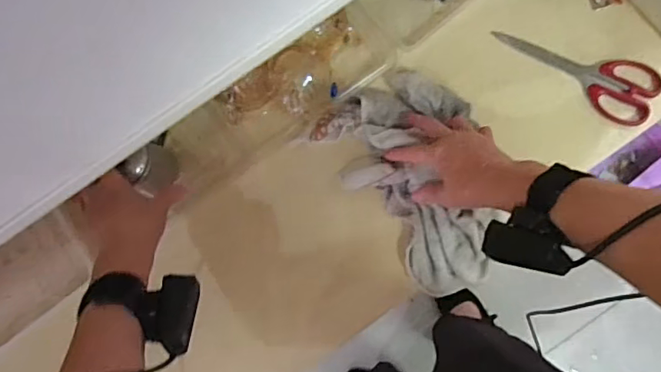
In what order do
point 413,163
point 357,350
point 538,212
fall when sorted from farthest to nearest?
point 357,350, point 413,163, point 538,212

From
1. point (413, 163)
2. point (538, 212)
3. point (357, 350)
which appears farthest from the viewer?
point (357, 350)

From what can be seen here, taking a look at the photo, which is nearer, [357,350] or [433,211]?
[433,211]

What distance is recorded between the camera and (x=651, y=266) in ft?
1.185

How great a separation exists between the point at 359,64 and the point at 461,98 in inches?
5.48

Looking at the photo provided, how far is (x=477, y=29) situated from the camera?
686 millimetres

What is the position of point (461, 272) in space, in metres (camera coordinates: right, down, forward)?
(0.154, 0.102, 0.631)

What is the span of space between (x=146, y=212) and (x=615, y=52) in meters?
0.578

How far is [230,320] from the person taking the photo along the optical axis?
0.644 m

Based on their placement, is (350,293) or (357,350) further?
(357,350)

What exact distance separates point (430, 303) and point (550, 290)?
0.285 meters

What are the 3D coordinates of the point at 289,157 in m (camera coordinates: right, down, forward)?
(-0.053, -0.037, 0.685)

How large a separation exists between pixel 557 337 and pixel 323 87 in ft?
3.441

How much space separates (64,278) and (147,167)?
218 mm

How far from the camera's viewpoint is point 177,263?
633mm

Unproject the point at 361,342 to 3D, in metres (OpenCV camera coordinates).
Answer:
(0.078, 0.391, 1.340)

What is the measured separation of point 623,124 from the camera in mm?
637

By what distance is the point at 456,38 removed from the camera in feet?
2.252

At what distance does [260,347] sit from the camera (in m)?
0.636

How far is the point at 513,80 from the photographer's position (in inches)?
26.44

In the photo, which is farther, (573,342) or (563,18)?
(573,342)

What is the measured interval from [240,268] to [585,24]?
52.3cm

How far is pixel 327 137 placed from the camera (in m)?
0.677
